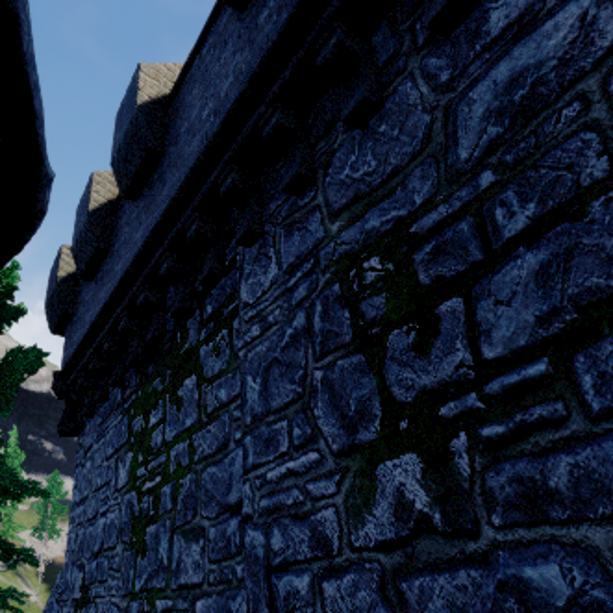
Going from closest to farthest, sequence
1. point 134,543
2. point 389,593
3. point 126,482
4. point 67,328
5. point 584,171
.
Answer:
point 584,171
point 389,593
point 134,543
point 126,482
point 67,328

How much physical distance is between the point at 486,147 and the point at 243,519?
3800 mm

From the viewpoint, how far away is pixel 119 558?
8.41 metres

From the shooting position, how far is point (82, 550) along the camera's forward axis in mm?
10256

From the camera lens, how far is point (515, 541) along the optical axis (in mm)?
3189

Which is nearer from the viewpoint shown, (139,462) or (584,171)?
(584,171)

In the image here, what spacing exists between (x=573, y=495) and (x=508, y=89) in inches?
90.9

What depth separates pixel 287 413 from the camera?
5.22 metres

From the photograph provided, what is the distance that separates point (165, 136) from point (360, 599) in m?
7.01

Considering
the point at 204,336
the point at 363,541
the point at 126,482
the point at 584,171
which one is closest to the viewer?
the point at 584,171

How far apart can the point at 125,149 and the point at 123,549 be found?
6.06 metres

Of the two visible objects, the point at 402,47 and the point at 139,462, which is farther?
the point at 139,462

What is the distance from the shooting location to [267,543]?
511 centimetres

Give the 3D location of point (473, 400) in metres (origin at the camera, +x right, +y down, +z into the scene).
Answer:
(0.90, 0.52, 3.57)

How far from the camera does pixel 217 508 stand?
6.03m

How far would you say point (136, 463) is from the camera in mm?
8566

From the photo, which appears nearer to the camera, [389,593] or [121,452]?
[389,593]

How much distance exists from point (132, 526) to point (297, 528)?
4.35m

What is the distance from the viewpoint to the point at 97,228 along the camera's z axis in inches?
428

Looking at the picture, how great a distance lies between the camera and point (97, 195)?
36.7ft

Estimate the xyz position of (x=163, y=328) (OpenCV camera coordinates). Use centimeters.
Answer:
(-214, 32, 855)

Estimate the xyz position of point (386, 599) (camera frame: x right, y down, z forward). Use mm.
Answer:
(450, 1787, 3853)

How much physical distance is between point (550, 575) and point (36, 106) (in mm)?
4209
